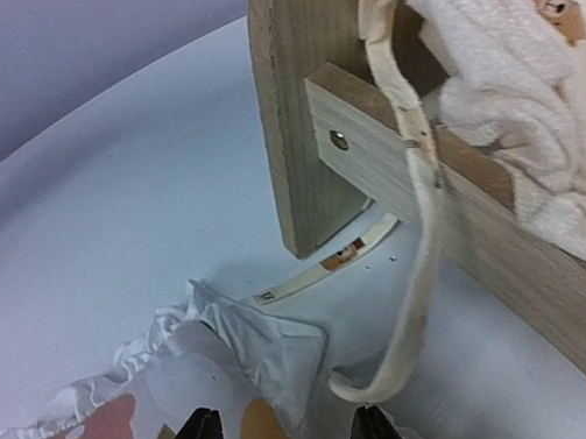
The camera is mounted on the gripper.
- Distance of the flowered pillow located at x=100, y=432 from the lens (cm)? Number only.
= 13.4
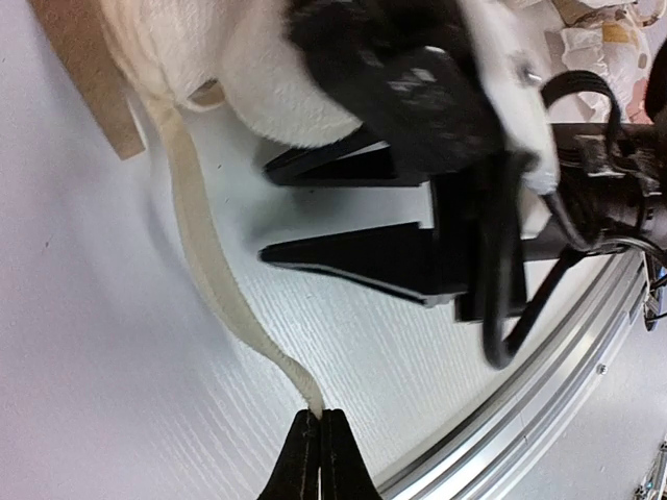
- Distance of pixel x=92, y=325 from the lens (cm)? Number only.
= 14.0
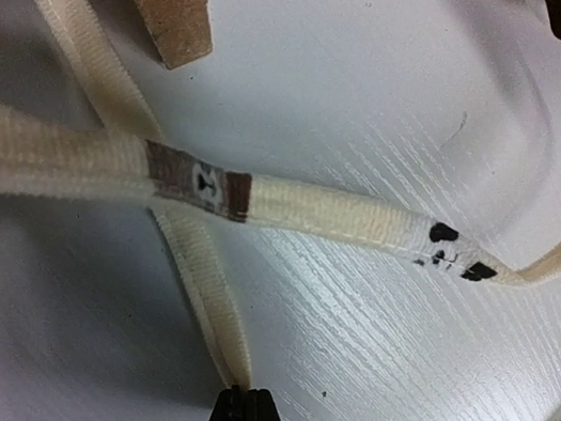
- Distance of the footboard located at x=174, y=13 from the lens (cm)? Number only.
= 6.1
